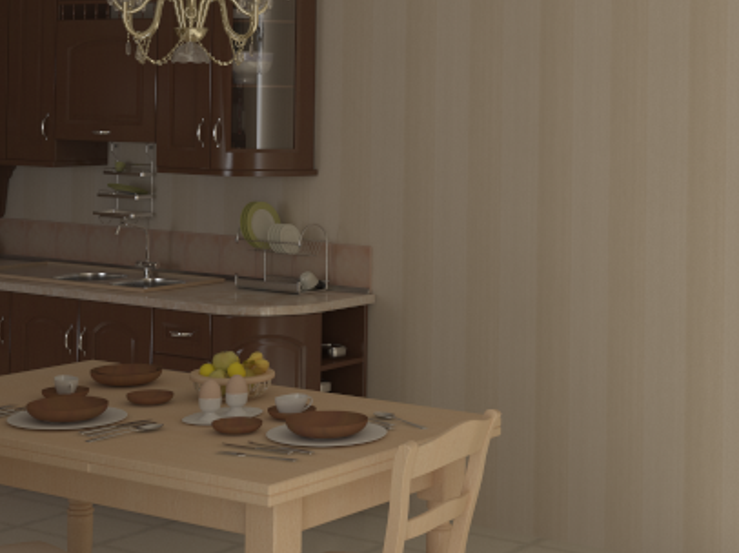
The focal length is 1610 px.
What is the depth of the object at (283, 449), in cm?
389.6
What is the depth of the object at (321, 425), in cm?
404.2
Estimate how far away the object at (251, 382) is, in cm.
452.6
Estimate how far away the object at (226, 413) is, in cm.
425.3
